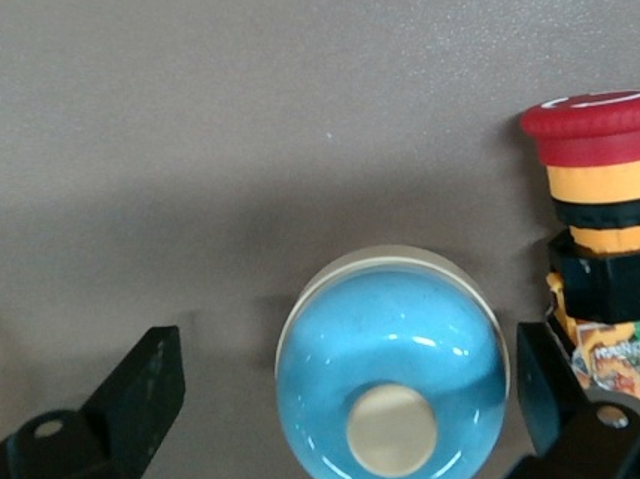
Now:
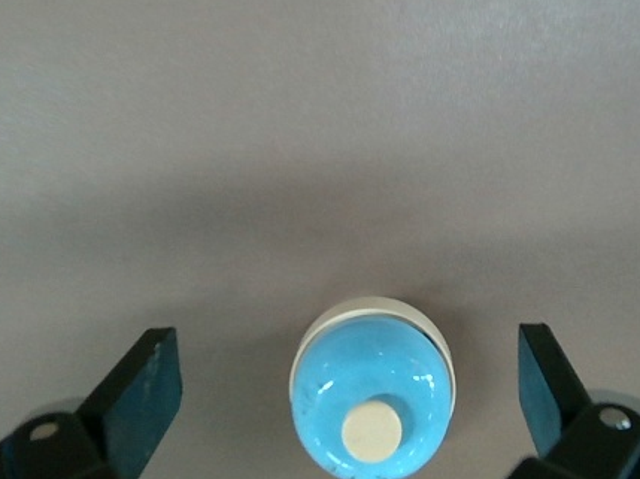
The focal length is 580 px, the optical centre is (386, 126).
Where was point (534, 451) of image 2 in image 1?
on the gripper
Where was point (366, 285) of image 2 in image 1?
out of view
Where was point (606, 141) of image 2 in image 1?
[198, 82]
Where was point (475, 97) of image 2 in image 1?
[23, 21]
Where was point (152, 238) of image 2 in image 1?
out of view
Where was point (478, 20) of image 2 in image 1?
out of view
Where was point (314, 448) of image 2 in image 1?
moved
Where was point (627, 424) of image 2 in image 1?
on the gripper
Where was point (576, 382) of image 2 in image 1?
on the gripper
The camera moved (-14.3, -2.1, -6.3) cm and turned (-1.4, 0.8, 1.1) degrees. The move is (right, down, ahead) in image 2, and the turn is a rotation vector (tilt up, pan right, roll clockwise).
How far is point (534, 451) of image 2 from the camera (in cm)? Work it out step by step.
In image 1: it moves with the camera, so can't triangulate
Estimated depth ≈ 23.2 cm
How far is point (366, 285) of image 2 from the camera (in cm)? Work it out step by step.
In image 1: out of view, so can't triangulate
Estimated depth ≈ 23.1 cm
